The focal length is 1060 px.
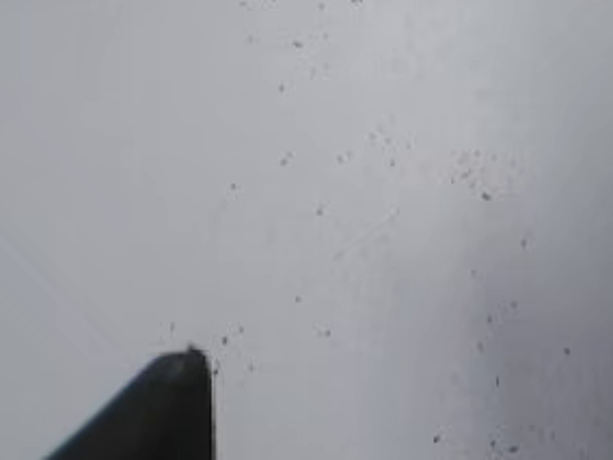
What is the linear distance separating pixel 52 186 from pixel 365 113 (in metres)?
0.103

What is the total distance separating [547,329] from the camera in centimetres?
31.4

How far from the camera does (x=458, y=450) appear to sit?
323 mm

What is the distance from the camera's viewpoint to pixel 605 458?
0.313 meters

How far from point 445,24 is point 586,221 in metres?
0.072

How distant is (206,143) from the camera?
33.4cm

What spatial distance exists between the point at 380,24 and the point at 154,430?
23.4 cm

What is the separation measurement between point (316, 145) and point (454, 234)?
0.050 m

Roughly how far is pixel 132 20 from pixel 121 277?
3.18 inches

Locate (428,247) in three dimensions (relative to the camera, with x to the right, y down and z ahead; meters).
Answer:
(0.037, 0.005, 0.320)

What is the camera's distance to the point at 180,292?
0.339 metres

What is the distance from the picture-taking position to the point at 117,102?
339 mm

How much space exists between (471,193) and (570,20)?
2.34 inches

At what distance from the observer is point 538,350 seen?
1.034 feet

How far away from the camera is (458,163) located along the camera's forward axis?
31.6 cm

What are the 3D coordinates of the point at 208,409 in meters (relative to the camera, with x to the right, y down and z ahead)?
(-0.011, 0.020, 0.123)

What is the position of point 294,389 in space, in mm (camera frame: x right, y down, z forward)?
(-3, 49, 333)

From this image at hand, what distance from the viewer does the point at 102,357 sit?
34.6 cm
